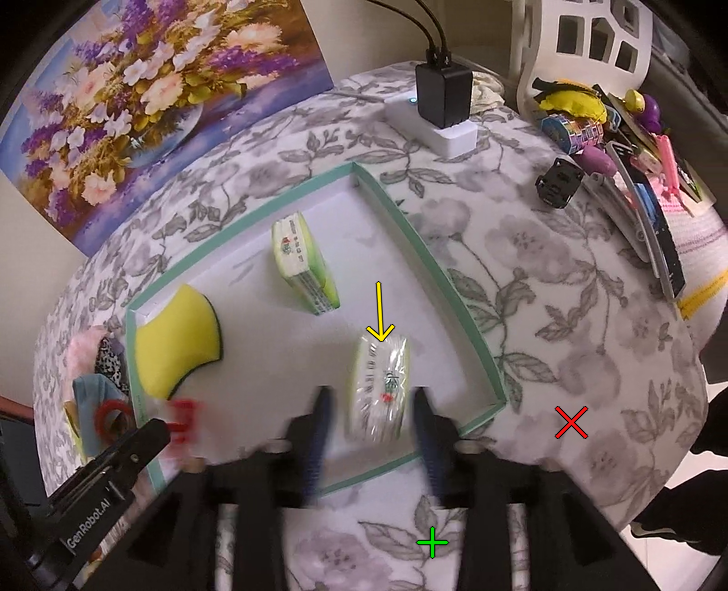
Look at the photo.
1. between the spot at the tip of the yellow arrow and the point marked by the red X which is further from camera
The point marked by the red X
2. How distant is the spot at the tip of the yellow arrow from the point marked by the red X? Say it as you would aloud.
Sixteen centimetres
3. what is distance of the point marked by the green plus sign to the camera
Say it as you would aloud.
Fifteen centimetres
